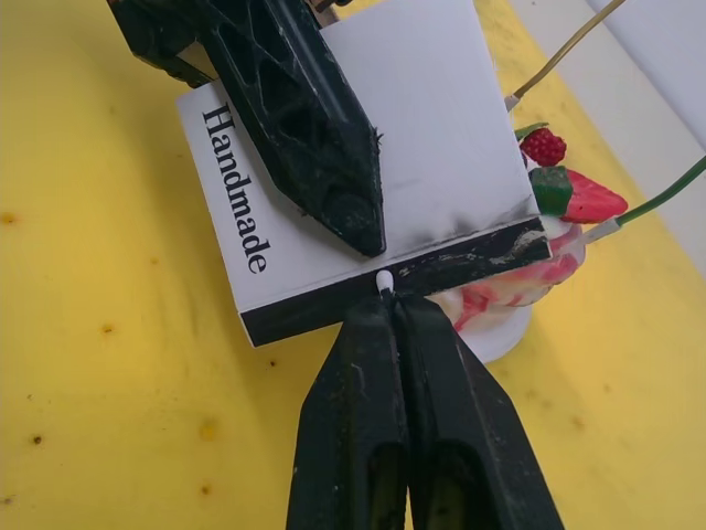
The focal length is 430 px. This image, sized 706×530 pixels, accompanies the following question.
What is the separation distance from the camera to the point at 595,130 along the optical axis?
16.48 inches

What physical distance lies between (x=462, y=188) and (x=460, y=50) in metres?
0.035

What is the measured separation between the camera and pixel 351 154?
4.10 inches

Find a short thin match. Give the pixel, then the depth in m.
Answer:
(383, 282), 0.112 m

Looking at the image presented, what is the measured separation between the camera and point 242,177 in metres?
0.123

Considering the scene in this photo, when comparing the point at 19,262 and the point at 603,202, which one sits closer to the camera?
the point at 19,262

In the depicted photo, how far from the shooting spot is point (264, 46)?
0.104 m

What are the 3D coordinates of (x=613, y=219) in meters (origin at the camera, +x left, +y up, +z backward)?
(-0.097, 0.016, -0.157)

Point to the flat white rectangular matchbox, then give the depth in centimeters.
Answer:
(430,166), 11.0 centimeters

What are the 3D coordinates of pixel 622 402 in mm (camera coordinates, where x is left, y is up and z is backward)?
(-161, -83, -254)

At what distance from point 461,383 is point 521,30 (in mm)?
506

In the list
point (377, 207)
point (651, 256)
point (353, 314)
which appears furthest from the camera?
point (651, 256)

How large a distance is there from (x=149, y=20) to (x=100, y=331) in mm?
104

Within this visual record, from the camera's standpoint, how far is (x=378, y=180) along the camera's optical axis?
4.28 inches

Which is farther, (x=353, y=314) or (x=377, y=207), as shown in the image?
(x=377, y=207)

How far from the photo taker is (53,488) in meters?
0.129

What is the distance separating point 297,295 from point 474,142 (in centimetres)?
6.1

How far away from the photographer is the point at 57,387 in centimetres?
14.0

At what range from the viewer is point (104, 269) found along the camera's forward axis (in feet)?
0.533
